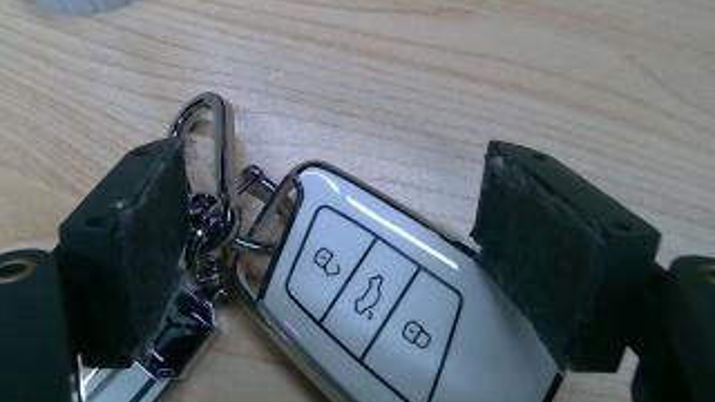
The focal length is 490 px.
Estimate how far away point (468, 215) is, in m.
0.119
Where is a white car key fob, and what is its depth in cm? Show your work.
Pixel: (387, 318)
Endpoints: (322, 389), (464, 247)
Size in the image = √((464 - 322)² + (389 - 247)²) = 201 px
Actual size ≈ 4.0 cm
Depth = focal length · actual size / size in the image = 490 · 4.0 / 201 = 9.8 cm
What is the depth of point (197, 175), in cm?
12.7
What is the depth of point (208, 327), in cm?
10.7
